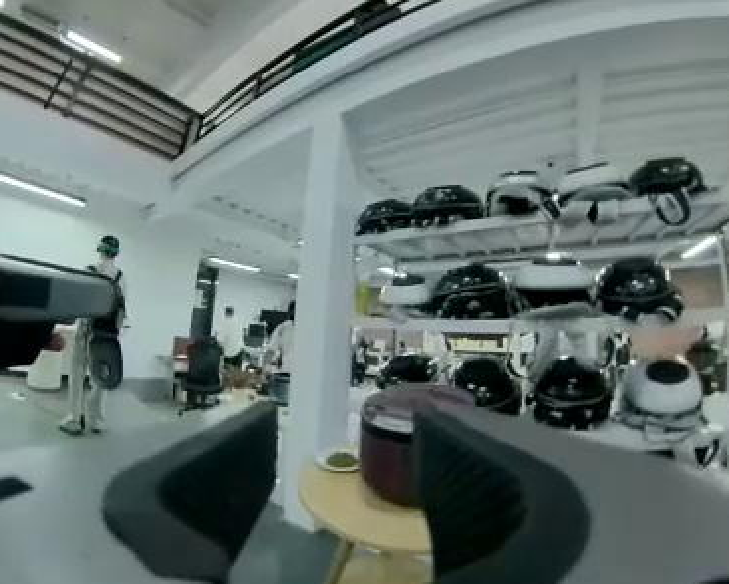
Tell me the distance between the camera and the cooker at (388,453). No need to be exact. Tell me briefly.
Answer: 58 cm or so.
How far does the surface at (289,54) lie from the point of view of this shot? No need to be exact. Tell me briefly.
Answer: I'd say 233 cm.
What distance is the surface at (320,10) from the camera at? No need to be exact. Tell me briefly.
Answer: The surface at (320,10) sits about 279 cm away.
